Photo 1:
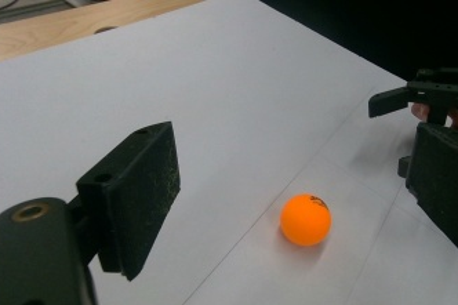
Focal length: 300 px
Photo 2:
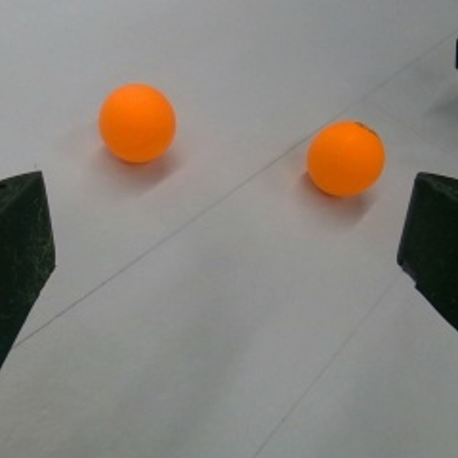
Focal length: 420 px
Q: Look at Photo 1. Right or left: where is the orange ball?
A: right
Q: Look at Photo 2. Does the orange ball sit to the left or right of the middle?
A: left
